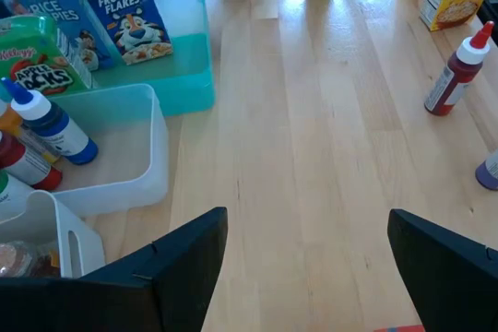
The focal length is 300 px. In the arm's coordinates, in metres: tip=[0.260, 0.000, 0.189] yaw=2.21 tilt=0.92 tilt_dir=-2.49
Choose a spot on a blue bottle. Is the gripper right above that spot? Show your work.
Blue bottle: at (43, 115)
Going straight down, the gripper lands at: (294, 304)
Gap right in the picture ≈ -0.244 m
Gap up in the picture ≈ 0.158 m
Picture right, in the arm's axes = (cos(yaw), sin(yaw)) = (cos(2.21), sin(2.21)) = (-0.597, 0.803)
Picture up, in the arm's axes = (-sin(yaw), cos(yaw)) = (-0.803, -0.597)
Move = gap right * picture right + gap up * picture up = -0.244 * (-0.597, 0.803) + 0.158 * (-0.803, -0.597) = (0.019, -0.290) m
Goal = tip + move = (0.260, 0.000) + (0.019, -0.290) = (0.279, -0.290) m
Length of the move = sqrt(0.019^2 + (-0.290)^2) = 0.291 m
Lined up (within 0.02 m)? 0.291 >= 0.02, so no
